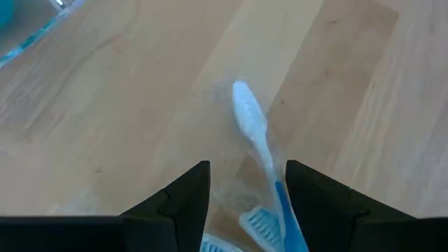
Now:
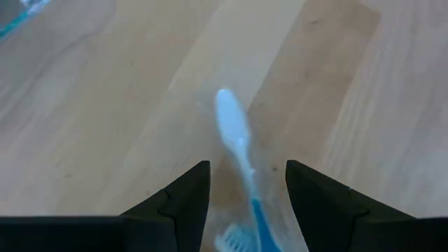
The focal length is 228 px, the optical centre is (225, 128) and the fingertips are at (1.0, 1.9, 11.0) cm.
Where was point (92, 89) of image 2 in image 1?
[120, 87]
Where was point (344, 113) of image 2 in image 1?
[364, 111]
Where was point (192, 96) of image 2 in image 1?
[214, 93]
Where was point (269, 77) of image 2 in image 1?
[290, 76]
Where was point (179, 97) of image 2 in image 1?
[201, 94]
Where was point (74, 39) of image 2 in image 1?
[103, 40]
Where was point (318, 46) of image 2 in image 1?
[338, 45]
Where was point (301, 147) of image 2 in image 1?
[321, 142]
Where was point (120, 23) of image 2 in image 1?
[147, 24]
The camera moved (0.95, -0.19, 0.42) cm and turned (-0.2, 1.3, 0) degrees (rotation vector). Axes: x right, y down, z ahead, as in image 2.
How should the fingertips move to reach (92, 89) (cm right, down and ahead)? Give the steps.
In image 1: (120, 87)
Lens distortion: small
Without the rotation = (120, 87) rotated by (0.2, -1.3, 0) degrees = (114, 86)
Parallax in x = 114 − 92 = 22 px
Pixels from centre = 114 − 225 = -111 px
Depth = (focal length × move right − pixels from centre × move ahead) / parallax = (228 × 0.95 − (-111) × 0.42) / 22 = (216.6 − (-46.62)) / 22 = 263.22 / 22 = 12.0 cm
Right of the camera = (x − centre x) × depth / focal length = (92 − 225) × 12.0 / 228 = -7.0 cm
Down from the camera = (y − centre y) × depth / focal length = (89 − 128) × 12.0 / 228 = -2.1 cm
Offset = (right, down, depth) − fingertips = (-7.0, -2.1, 12.0) − (1.0, 1.9, 11.0) = (-8.0, -4.0, 1.0) cm
Would the fingertips close on that exact spot? no
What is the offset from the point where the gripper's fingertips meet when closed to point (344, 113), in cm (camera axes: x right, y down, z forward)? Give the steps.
In image 1: (364, 111)
Lens distortion: small
Without the rotation = (364, 111) rotated by (0.2, -1.3, 0) degrees = (357, 110)
Parallax in x = 357 − 344 = 13 px
Pixels from centre = 357 − 225 = 132 px
Depth = (focal length × move right − pixels from centre × move ahead) / parallax = (228 × 0.95 − 132 × 0.42) / 13 = (216.6 − 55.44) / 13 = 161.16 / 13 = 12.4 cm
Right of the camera = (x − centre x) × depth / focal length = (344 − 225) × 12.4 / 228 = 6.5 cm
Down from the camera = (y − centre y) × depth / focal length = (113 − 128) × 12.4 / 228 = -0.8 cm
Offset = (right, down, depth) − fingertips = (6.5, -0.8, 12.4) − (1.0, 1.9, 11.0) = (5.5, -2.7, 1.4) cm
Would the fingertips close on that exact spot? no
